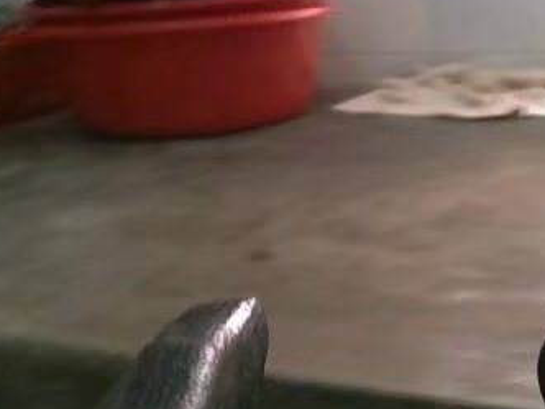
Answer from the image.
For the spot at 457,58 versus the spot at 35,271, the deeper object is the spot at 457,58.
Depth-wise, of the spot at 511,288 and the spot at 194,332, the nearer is the spot at 194,332.
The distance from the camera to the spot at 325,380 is 19.9 cm.
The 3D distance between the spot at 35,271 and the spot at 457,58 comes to 53.5 cm.
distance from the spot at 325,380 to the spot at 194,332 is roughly 12.6 cm
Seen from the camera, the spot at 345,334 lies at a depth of 22.3 cm.
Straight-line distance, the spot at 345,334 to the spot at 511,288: 7.0 cm.
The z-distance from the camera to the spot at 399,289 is 25.2 cm.
